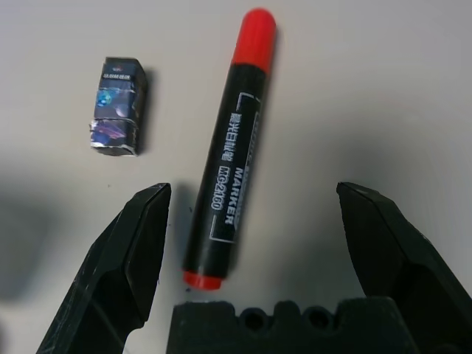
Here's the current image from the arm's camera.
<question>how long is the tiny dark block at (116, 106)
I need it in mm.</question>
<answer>Roughly 45 mm.</answer>
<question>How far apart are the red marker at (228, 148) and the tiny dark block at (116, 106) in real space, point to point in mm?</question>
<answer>Roughly 53 mm.</answer>
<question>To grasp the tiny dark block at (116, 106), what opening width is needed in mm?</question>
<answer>Roughly 21 mm.</answer>
